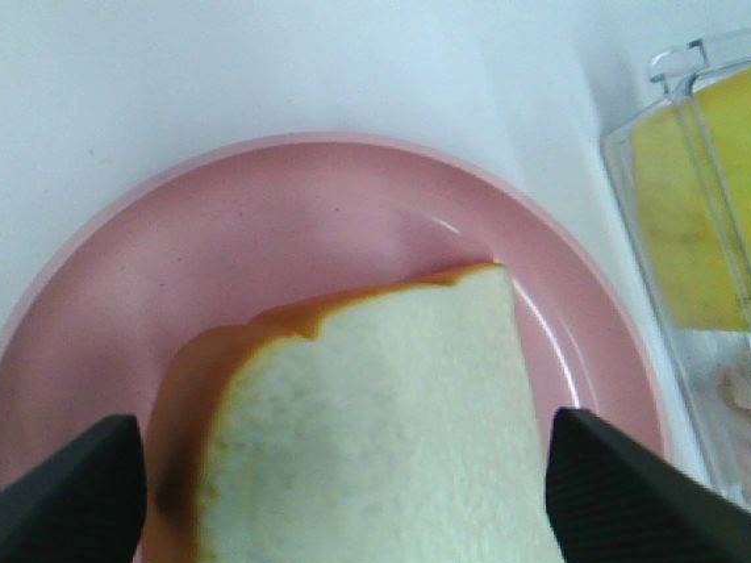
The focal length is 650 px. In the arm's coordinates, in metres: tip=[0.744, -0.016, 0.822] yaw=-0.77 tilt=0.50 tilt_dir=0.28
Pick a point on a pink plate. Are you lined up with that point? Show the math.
Pink plate: pixel (261, 224)
Where the gripper would land: (264, 401)
Offset right in the picture ≈ -0.003 m
Offset up in the picture ≈ 0.057 m
Picture right, in the arm's axes = (cos(yaw), sin(yaw)) = (cos(-0.77), sin(-0.77)) = (0.718, -0.696)
Picture up, in the arm's axes = (-sin(yaw), cos(yaw)) = (0.696, 0.718)
Move = offset right * picture right + offset up * picture up = -0.003 * (0.718, -0.696) + 0.057 * (0.696, 0.718) = (0.038, 0.043) m
Goal = tip + move = (0.744, -0.016) + (0.038, 0.043) = (0.782, 0.027) m
Distance to move = sqrt(0.038^2 + 0.043^2) = 0.057 m
Lined up (within 0.02 m)? 0.057 >= 0.02, so no
